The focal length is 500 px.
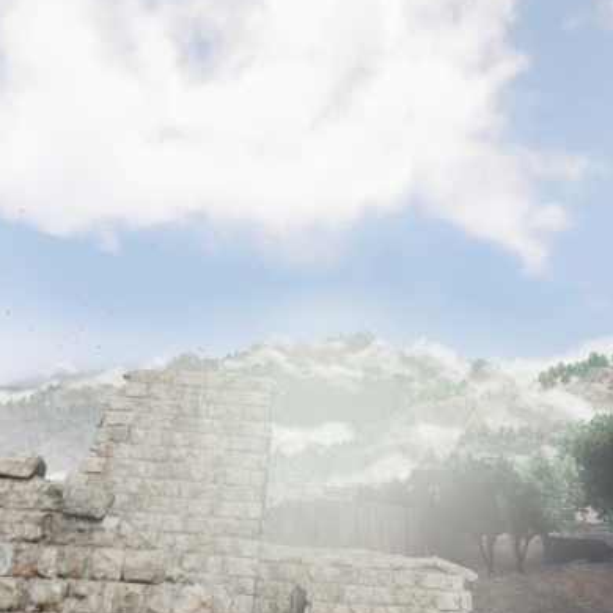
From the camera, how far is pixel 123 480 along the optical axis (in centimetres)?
1362

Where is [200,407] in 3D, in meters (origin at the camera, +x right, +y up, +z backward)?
(-2.99, -2.91, -14.45)

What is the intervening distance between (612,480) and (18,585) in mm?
47469

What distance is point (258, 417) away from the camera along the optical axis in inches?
569

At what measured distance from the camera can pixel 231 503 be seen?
13.5 meters

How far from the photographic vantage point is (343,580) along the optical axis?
554 inches

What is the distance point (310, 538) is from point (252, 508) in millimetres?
29496

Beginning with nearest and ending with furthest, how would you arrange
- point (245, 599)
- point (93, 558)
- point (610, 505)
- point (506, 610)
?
1. point (93, 558)
2. point (245, 599)
3. point (506, 610)
4. point (610, 505)

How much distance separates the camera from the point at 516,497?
48.6m

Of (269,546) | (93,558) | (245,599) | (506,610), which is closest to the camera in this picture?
(93,558)

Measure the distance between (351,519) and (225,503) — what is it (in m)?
28.9

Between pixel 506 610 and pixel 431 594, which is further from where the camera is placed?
pixel 506 610

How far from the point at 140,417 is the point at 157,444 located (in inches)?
35.6

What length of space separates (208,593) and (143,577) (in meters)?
1.10

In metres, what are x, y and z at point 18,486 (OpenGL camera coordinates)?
(-4.83, -3.04, -8.67)

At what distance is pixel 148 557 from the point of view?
8.66 metres

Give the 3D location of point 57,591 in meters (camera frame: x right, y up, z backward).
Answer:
(-3.94, -4.53, -8.25)

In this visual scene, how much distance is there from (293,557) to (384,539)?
2958 cm

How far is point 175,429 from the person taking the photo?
46.5ft

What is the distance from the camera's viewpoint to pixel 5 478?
28.5 feet

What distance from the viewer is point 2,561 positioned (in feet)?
27.0

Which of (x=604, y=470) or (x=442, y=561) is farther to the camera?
(x=604, y=470)

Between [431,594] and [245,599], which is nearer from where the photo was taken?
[245,599]
